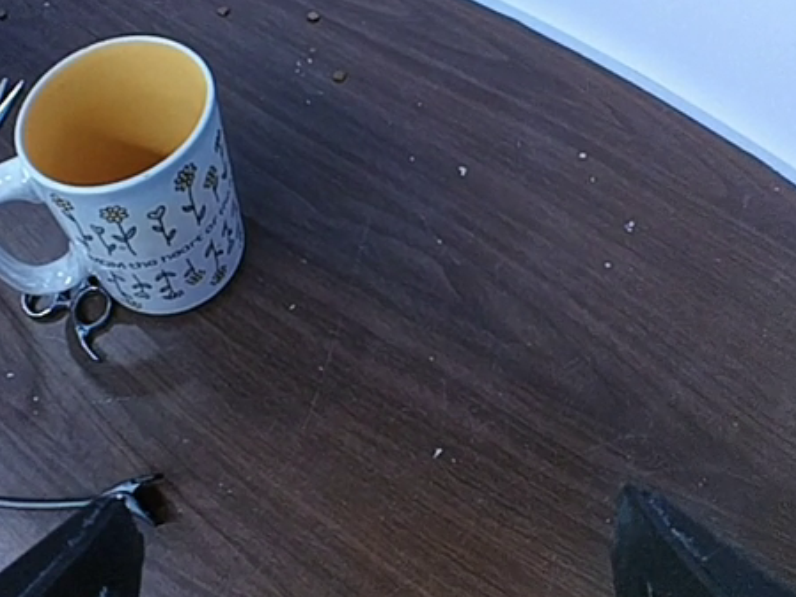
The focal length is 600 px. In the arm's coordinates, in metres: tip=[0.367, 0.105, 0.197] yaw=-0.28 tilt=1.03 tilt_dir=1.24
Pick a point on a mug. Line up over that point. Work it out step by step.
Mug: pixel (119, 131)
Going straight down, the gripper lands at: (345, 567)
Offset right in the image: about -0.114 m
Offset up in the image: about 0.183 m
Image right, in the arm's axes = (cos(yaw), sin(yaw)) = (cos(-0.28), sin(-0.28)) = (0.961, -0.276)
Image up, in the arm's axes = (-sin(yaw), cos(yaw)) = (0.276, 0.961)
Move = offset right * image right + offset up * image up = -0.114 * (0.961, -0.276) + 0.183 * (0.276, 0.961) = (-0.059, 0.207) m
New position = tip + move = (0.367, 0.105) + (-0.059, 0.207) = (0.308, 0.312) m
Distance to move = sqrt((-0.059)^2 + 0.207^2) = 0.215 m
Already lined up (within 0.02 m)? 0.215 >= 0.02, so no
